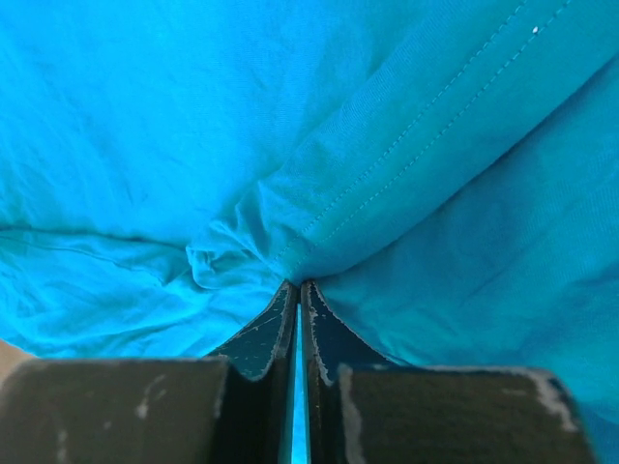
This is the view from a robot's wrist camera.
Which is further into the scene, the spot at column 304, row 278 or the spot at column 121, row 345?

the spot at column 121, row 345

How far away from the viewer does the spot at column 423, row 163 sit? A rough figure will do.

107 mm

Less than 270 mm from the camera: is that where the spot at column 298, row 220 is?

yes

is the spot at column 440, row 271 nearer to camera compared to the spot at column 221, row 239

yes

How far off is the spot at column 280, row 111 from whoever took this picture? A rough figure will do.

135 mm

